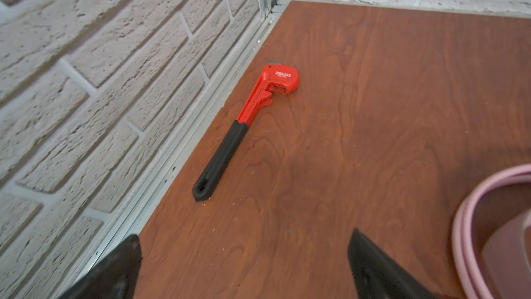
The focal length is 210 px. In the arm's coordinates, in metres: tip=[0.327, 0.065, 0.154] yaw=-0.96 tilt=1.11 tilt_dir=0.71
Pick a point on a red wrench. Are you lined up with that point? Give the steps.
Red wrench: pixel (263, 96)
Going straight down, the gripper lands at: (272, 267)
Offset right in the image ≈ 0.005 m (measured parallel to the ground, though from here the point appears left of the landing spot)
Offset up in the image ≈ 0.193 m
Image right, in the arm's axes = (cos(yaw), sin(yaw)) = (cos(-0.96), sin(-0.96)) = (0.574, -0.819)
Image up, in the arm's axes = (-sin(yaw), cos(yaw)) = (0.819, 0.574)
Move = offset right × image right + offset up × image up = 0.005 × (0.574, -0.819) + 0.193 × (0.819, 0.574) = (0.161, 0.107) m
Goal = tip + move = (0.327, 0.065) + (0.161, 0.107) = (0.488, 0.172) m
Length of the move = √(0.161² + 0.107²) = 0.193 m
Lined up (within 0.02 m)? 0.193 ≥ 0.02, so no
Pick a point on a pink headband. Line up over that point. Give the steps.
Pink headband: pixel (470, 212)
Going straight down, the gripper lands at: (272, 267)
Offset right in the image ≈ 0.178 m
Offset up in the image ≈ 0.031 m
Image right, in the arm's axes = (cos(yaw), sin(yaw)) = (cos(-0.96), sin(-0.96)) = (0.574, -0.819)
Image up, in the arm's axes = (-sin(yaw), cos(yaw)) = (0.819, 0.574)
Move = offset right × image right + offset up × image up = 0.178 × (0.574, -0.819) + 0.031 × (0.819, 0.574) = (0.128, -0.128) m
Goal = tip + move = (0.327, 0.065) + (0.128, -0.128) = (0.455, -0.063) m
Length of the move = √(0.128² + (-0.128)²) = 0.181 m
Lined up already (within 0.02 m)? 0.181 ≥ 0.02, so no
